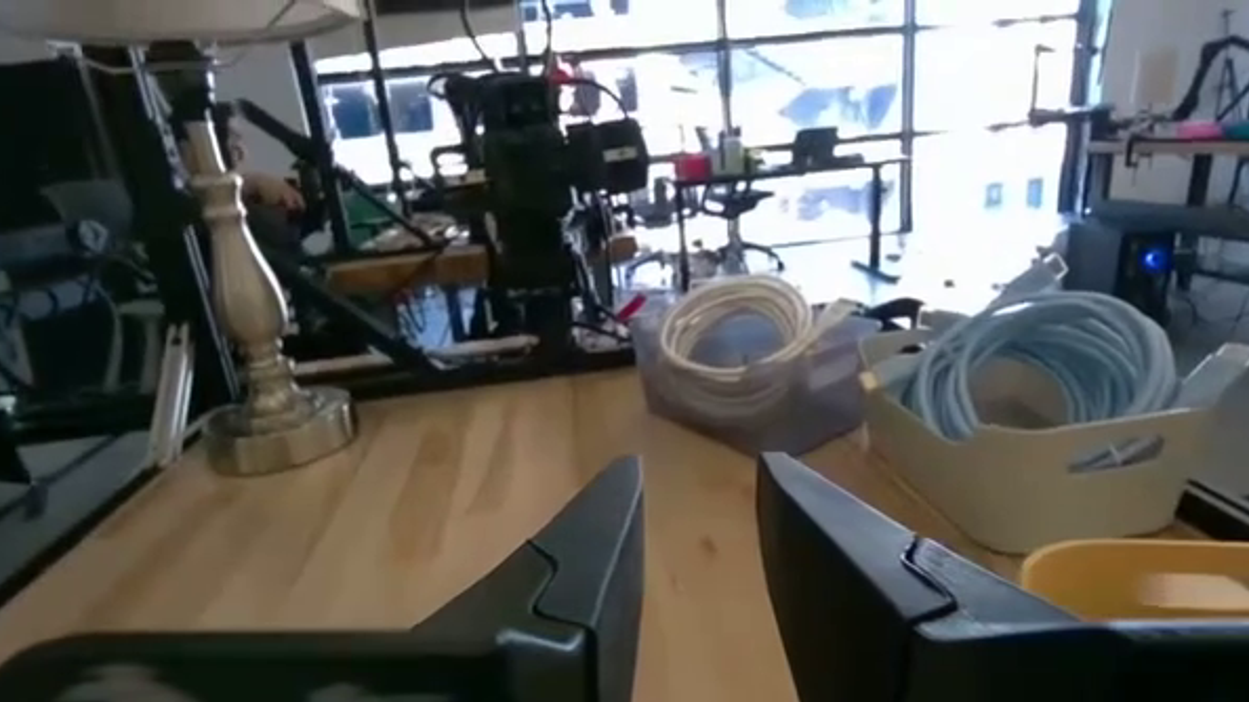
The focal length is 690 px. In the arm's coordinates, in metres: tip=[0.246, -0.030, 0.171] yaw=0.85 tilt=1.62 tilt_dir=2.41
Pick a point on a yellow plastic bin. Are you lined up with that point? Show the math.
Yellow plastic bin: at (1119, 579)
Spot straight below the gripper: below the image
Offset right in the image ≈ 0.156 m
Offset up in the image ≈ 0.125 m
Image right, in the arm's axes = (cos(yaw), sin(yaw)) = (cos(0.85), sin(0.85)) = (0.660, 0.751)
Image up, in the arm's axes = (-sin(yaw), cos(yaw)) = (-0.751, 0.660)
Move = offset right · image right + offset up · image up = 0.156 · (0.660, 0.751) + 0.125 · (-0.751, 0.660) = (0.009, 0.200) m
Target = tip + move = (0.246, -0.030) + (0.009, 0.200) = (0.255, 0.170) m
Length of the move = √(0.009² + 0.200²) = 0.200 m
Lined up (within 0.02 m)? 0.200 ≥ 0.02, so no
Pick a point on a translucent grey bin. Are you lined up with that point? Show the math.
Translucent grey bin: at (814, 413)
Spot straight below the gripper: below the image
Offset right in the image ≈ 0.100 m
Offset up in the image ≈ 0.401 m
Image right, in the arm's axes = (cos(yaw), sin(yaw)) = (cos(0.85), sin(0.85)) = (0.660, 0.751)
Image up, in the arm's axes = (-sin(yaw), cos(yaw)) = (-0.751, 0.660)
Move = offset right · image right + offset up · image up = 0.100 · (0.660, 0.751) + 0.401 · (-0.751, 0.660) = (-0.235, 0.340) m
Target = tip + move = (0.246, -0.030) + (-0.235, 0.340) = (0.011, 0.310) m
Length of the move = √((-0.235)² + 0.340²) = 0.413 m
Lined up (within 0.02 m)? 0.413 ≥ 0.02, so no
